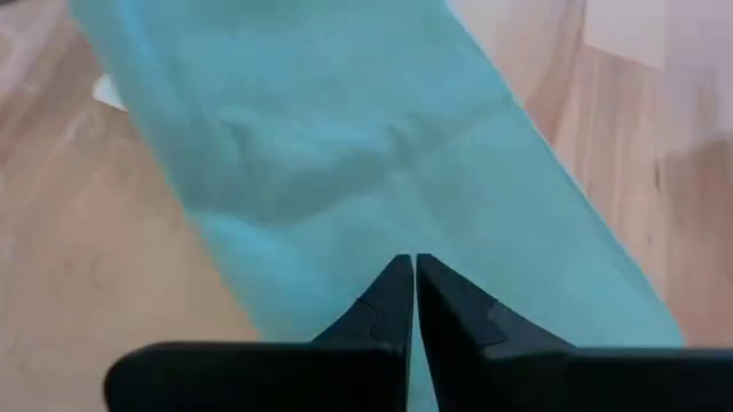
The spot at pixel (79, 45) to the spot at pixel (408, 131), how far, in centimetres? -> about 12.7 centimetres
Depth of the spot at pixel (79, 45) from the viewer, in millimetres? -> about 136 millimetres
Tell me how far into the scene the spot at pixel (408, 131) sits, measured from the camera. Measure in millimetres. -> about 146 millimetres
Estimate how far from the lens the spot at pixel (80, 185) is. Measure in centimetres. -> about 12.3 centimetres
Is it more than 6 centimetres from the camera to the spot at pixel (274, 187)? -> yes
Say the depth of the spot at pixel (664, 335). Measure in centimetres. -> about 14.6 centimetres
